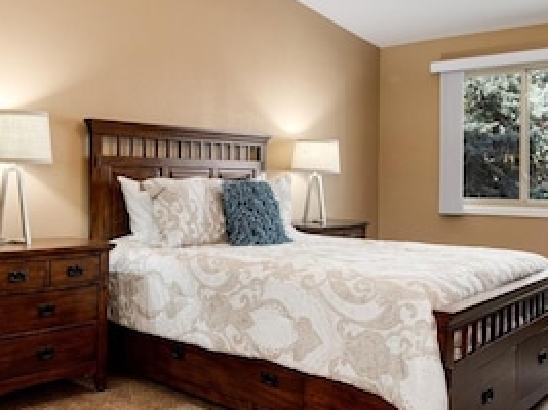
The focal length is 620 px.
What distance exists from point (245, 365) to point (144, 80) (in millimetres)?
2209

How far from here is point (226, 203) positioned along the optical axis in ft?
13.1

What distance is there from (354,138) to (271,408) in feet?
13.0

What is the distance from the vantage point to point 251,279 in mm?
3013

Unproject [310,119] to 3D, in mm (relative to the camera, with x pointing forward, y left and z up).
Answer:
(5854, -317, 799)

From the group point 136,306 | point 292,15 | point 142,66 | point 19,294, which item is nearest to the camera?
point 19,294

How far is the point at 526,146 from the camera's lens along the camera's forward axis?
6.17m

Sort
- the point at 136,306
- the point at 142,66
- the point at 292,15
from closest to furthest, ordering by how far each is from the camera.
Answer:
the point at 136,306 → the point at 142,66 → the point at 292,15

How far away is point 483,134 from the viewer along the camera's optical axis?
253 inches

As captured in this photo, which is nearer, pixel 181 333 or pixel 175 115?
pixel 181 333

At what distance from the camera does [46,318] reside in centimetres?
308

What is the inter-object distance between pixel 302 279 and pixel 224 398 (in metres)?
0.81

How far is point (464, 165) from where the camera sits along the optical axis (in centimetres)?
650

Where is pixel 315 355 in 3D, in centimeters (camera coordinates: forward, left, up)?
(273, -16, -65)

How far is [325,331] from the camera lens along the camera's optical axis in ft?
8.87

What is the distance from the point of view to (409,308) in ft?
8.17

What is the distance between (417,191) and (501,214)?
0.83m

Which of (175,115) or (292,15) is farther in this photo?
(292,15)

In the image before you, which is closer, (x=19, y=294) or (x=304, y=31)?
(x=19, y=294)

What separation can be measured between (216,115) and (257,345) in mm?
2377

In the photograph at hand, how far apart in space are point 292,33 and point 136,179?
2281 mm

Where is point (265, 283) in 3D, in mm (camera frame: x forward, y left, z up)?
(2951, 53, -372)

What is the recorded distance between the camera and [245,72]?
5108 mm
